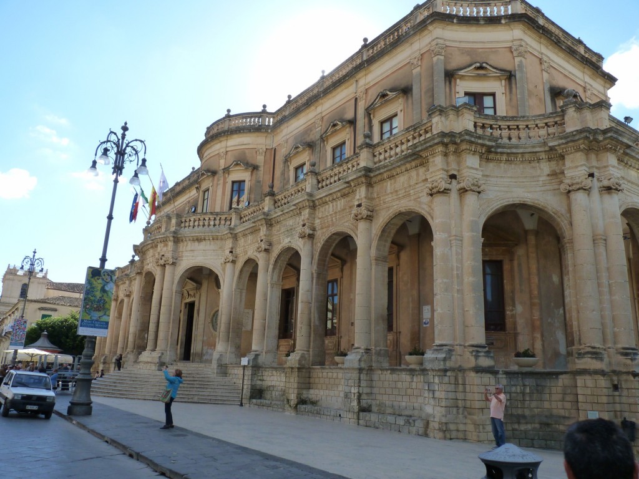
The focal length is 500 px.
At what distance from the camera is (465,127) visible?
46.1ft

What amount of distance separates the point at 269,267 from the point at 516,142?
1086 cm

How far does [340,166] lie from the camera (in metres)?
17.9

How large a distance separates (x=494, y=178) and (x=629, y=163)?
3962 mm

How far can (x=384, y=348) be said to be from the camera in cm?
1539

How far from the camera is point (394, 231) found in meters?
16.2

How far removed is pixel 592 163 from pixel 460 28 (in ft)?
24.4

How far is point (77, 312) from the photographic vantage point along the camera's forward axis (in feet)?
199

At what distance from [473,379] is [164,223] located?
17897 millimetres

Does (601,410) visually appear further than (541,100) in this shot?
No

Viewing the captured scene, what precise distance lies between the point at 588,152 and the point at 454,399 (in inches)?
295

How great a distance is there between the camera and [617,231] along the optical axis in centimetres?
1300

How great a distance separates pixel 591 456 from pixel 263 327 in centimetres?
1895

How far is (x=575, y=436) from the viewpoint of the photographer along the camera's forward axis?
2.26 meters

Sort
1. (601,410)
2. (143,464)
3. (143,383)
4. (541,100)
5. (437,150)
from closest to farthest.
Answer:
(143,464) → (601,410) → (437,150) → (541,100) → (143,383)

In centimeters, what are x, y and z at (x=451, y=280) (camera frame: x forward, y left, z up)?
(1323, -346, -109)

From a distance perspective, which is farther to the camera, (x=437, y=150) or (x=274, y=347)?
(x=274, y=347)

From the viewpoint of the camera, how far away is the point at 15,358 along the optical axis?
30266 millimetres

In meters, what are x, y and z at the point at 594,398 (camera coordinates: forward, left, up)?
(11.77, -6.41, -3.72)

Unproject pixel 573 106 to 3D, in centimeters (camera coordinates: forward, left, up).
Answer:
(1386, -697, 364)

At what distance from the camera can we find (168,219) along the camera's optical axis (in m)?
25.0

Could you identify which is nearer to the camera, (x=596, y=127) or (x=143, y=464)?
(x=143, y=464)

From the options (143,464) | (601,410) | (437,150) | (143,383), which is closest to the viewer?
(143,464)
